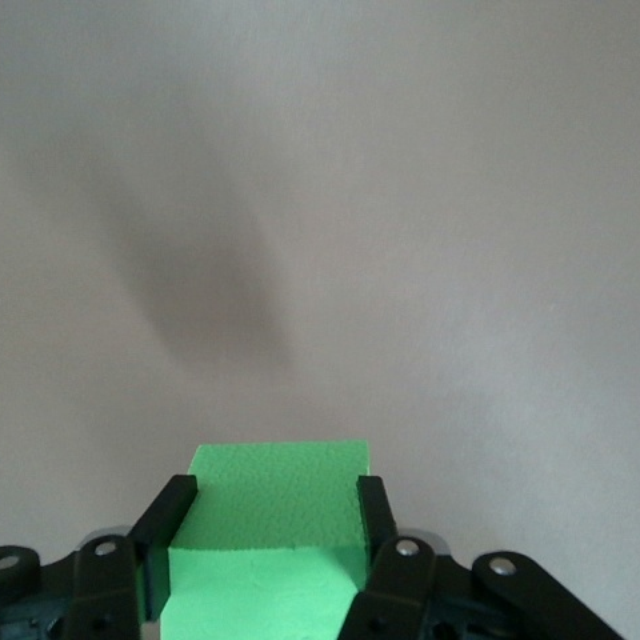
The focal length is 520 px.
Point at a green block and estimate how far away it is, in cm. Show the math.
Pixel: (268, 546)
Endpoints: (174, 540), (364, 540)
Size in pixels = 364 − 174 = 190 px
Physical size ≈ 4.8 cm
Distance from the camera = focal length × physical size / size in pixels = 520 × 4.8 / 190 = 13.1 cm
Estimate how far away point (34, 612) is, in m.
0.103
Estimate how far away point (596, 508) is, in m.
0.325
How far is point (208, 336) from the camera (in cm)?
30.7
